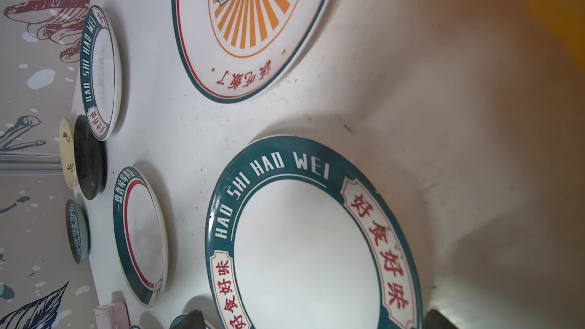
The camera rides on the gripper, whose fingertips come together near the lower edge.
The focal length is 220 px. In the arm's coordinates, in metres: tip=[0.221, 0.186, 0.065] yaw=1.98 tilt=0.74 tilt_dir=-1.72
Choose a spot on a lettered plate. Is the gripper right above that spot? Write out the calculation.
Lettered plate: at (314, 278)
Where the gripper would land: (363, 274)
Offset right in the picture ~ -0.038 m
Offset up in the picture ~ -0.013 m
Picture right, in the arm's axes = (cos(yaw), sin(yaw)) = (cos(1.98), sin(1.98)) = (-0.398, 0.917)
Picture up, in the arm's axes = (-sin(yaw), cos(yaw)) = (-0.917, -0.398)
Move = offset right * picture right + offset up * picture up = -0.038 * (-0.398, 0.917) + (-0.013) * (-0.917, -0.398) = (0.027, -0.030) m
Target = tip + move = (0.221, 0.186) + (0.027, -0.030) = (0.248, 0.156) m
Distance to move = sqrt(0.027**2 + (-0.030)**2) = 0.040 m
Lined up (within 0.02 m)? 0.040 >= 0.02, so no
